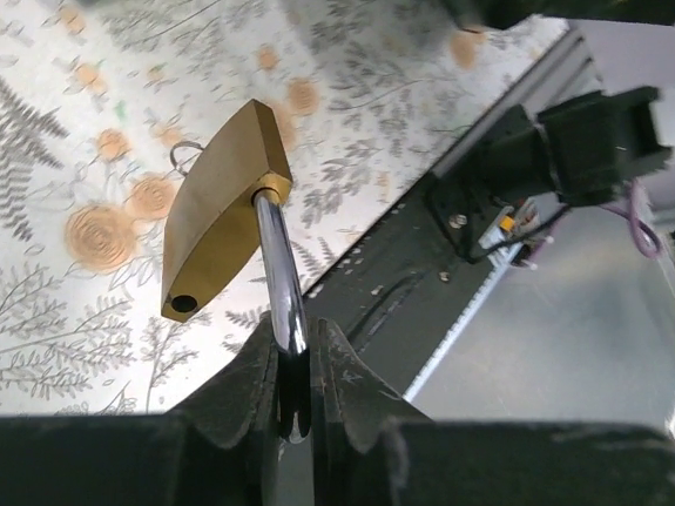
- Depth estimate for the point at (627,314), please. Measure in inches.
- Around 26.4 inches
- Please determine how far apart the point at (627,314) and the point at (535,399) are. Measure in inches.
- Around 9.4 inches
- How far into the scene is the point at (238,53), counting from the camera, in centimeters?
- Around 36.2 centimeters
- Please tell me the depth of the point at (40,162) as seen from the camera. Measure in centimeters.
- Around 27.2 centimeters
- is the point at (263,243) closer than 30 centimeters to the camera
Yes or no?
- Yes
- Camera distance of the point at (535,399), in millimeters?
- Around 522 millimeters
